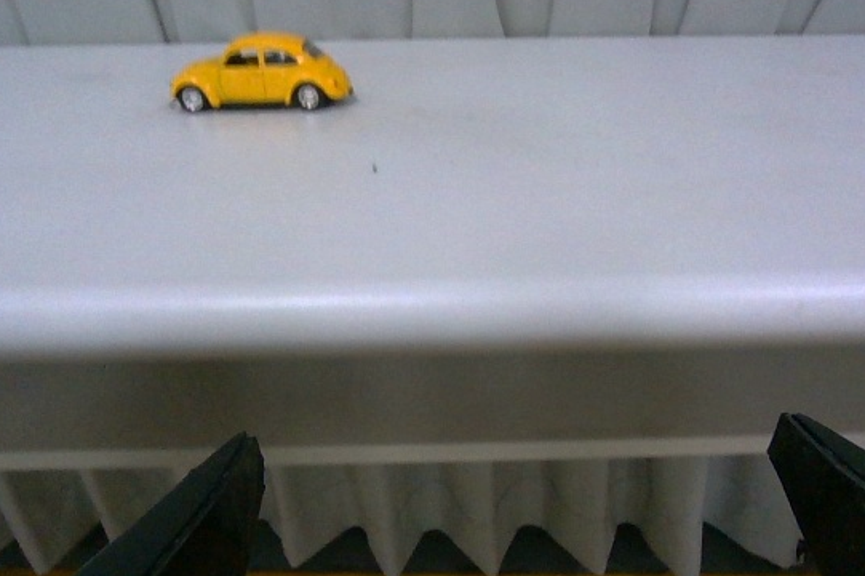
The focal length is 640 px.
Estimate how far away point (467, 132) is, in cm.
39.7
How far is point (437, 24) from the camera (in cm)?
55.5
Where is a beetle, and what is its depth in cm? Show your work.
Position in the image: (263, 72)
Edge pixels: (179, 72), (342, 70)
Apparent span = sqrt((342 - 179)^2 + (72 - 70)^2) = 163 px
Physical span: about 11.0 cm
Distance from the camera = focal length * physical span / apparent span = 640 * 11.0 / 163 = 43.2 cm
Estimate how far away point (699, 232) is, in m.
0.281
